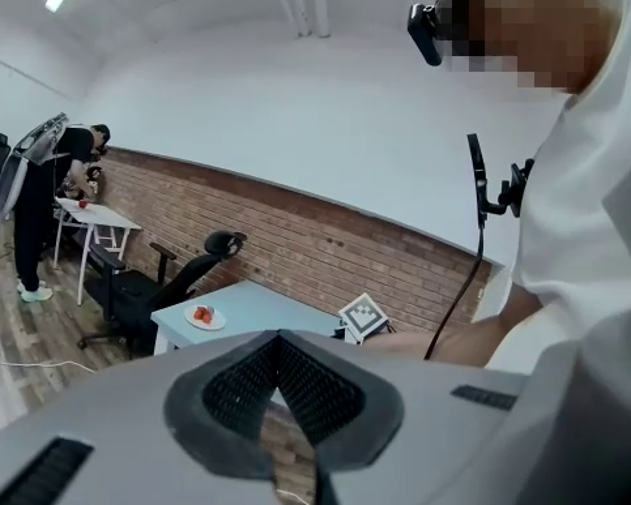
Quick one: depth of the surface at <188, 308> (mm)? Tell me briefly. The surface at <188, 308> is at a depth of 620mm.
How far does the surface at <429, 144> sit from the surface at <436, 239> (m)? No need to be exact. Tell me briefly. The real-world distance between the surface at <436, 239> and the surface at <429, 144> is approximately 0.57m.
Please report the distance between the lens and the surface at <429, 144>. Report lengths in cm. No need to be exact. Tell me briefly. The estimated depth of the surface at <429, 144> from the camera is 106cm.
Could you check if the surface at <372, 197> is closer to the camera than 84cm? nope
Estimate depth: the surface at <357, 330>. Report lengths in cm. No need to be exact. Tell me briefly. From where the picture was taken, the surface at <357, 330> is about 34cm away.
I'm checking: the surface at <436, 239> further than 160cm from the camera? nope
